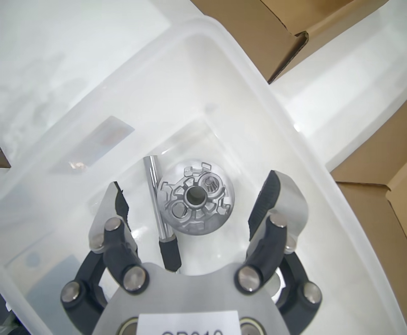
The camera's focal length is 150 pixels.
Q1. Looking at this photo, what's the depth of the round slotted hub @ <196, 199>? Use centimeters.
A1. 10.4

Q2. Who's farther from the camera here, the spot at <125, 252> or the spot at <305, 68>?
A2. spot at <305, 68>

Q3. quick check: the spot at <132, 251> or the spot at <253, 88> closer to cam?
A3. spot at <132, 251>

